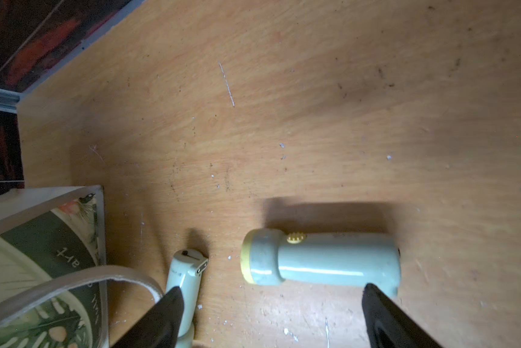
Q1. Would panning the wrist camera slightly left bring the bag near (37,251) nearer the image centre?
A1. yes

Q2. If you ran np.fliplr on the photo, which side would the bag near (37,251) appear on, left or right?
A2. right

